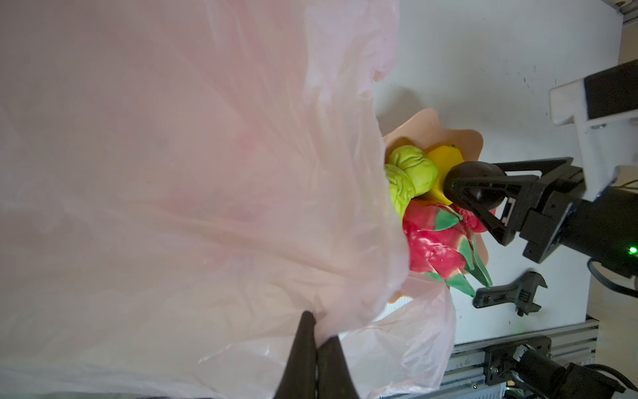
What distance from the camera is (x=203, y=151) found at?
0.896 ft

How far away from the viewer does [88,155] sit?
243 mm

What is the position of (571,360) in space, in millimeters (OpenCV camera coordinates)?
(626, 372, 549)

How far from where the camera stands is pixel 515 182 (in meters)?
0.225

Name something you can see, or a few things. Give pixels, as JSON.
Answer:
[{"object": "plastic bag", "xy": [206, 173]}]

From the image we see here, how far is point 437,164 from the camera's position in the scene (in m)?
0.311

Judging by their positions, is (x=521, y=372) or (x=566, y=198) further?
(x=521, y=372)

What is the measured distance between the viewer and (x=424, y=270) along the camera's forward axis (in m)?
0.276

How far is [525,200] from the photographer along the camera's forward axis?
21.4 centimetres

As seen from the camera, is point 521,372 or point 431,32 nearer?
point 431,32

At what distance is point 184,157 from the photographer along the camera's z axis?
0.884 ft

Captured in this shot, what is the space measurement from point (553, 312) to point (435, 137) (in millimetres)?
534

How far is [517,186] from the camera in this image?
22.5 cm

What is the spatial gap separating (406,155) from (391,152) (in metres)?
0.020

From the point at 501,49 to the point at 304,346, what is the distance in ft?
1.916

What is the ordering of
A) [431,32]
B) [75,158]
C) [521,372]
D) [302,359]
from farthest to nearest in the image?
1. [521,372]
2. [431,32]
3. [75,158]
4. [302,359]

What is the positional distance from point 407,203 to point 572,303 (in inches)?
24.61

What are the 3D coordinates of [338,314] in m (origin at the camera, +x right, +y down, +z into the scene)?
(0.008, 0.044, 0.091)
